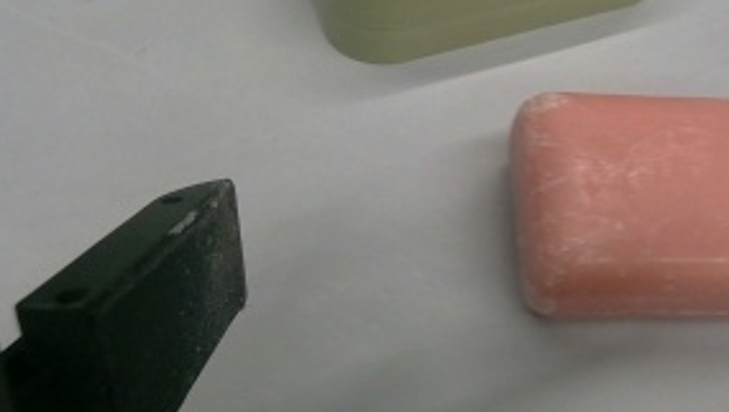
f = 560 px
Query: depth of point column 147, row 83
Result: 17.5 cm.
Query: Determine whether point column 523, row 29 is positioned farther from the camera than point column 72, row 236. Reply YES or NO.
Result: YES.
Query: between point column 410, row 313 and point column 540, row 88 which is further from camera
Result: Point column 540, row 88.
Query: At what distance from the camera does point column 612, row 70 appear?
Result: 16.9 cm.
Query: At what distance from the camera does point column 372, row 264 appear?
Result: 14.2 cm.
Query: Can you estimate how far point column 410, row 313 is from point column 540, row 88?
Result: 8.3 cm.
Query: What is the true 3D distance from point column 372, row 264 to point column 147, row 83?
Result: 9.1 cm.
